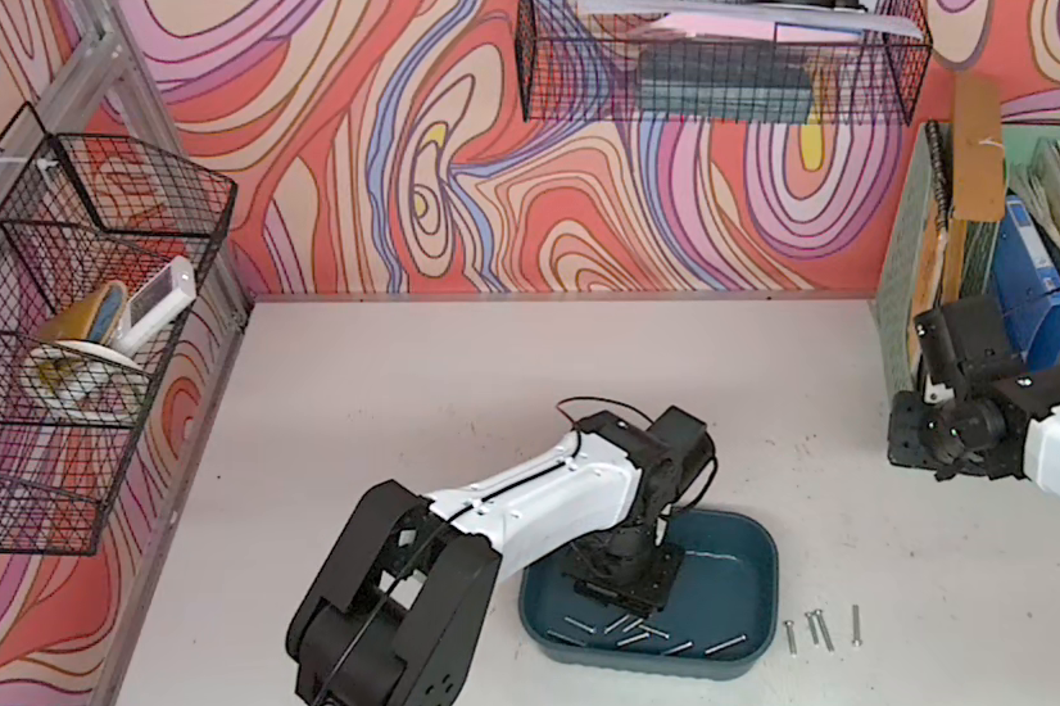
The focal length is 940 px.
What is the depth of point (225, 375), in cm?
119.6
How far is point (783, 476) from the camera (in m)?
1.060
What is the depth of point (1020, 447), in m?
0.644
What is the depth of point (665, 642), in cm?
92.7
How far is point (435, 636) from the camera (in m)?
0.517
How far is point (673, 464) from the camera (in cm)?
73.1
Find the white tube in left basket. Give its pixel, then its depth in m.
(157, 302), 0.759 m
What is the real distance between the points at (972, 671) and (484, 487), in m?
0.567
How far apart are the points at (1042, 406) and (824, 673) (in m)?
0.405
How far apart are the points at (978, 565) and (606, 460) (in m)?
0.516
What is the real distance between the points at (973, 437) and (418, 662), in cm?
41.1
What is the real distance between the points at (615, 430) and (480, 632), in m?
0.221
